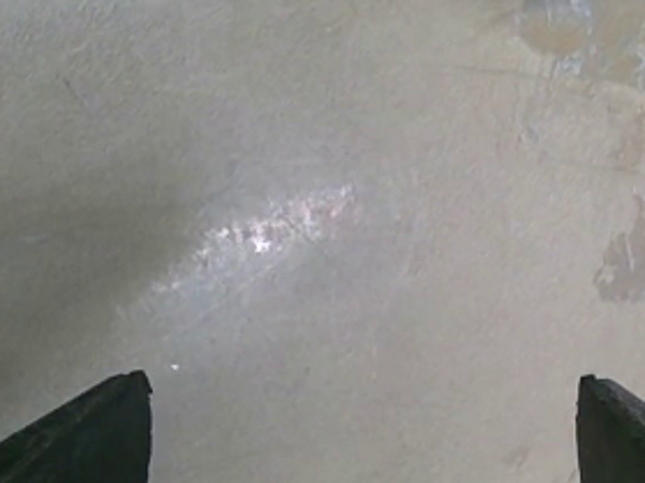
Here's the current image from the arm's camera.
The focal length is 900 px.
Ranking point (562, 135) and the tabletop near (350, 33) by depth, the farther comes out as point (562, 135).
Ranking point (641, 158) and the counter near (234, 33) by depth, the farther comes out as point (641, 158).
Ranking point (472, 183) and point (93, 241) by depth, the farther comes out as point (472, 183).
Ranking point (218, 370) and point (539, 315) by depth, the farther comes out as point (539, 315).
The tabletop near (350, 33) lies at a distance from the counter near (234, 33) of about 0.029 metres.
The depth at point (28, 192) is 0.182 metres.
The real-world distance between point (93, 241) and point (28, 192) is approximately 0.016 metres.
